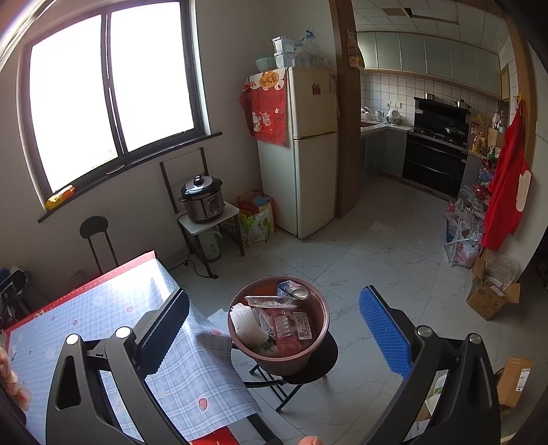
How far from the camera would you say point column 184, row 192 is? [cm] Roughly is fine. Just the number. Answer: 128
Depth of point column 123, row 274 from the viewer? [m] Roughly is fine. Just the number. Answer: 0.61
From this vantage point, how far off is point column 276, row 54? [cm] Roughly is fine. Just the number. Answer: 108
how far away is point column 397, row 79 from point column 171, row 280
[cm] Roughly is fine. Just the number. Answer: 373
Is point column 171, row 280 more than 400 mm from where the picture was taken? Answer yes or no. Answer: Yes.
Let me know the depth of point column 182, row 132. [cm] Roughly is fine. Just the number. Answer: 149
